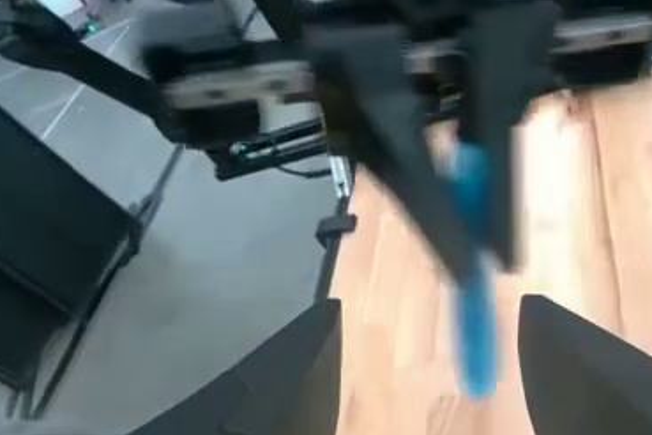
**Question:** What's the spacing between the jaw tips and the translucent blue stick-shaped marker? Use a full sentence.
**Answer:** The translucent blue stick-shaped marker is located 8 cm from the end effector's fingertips.

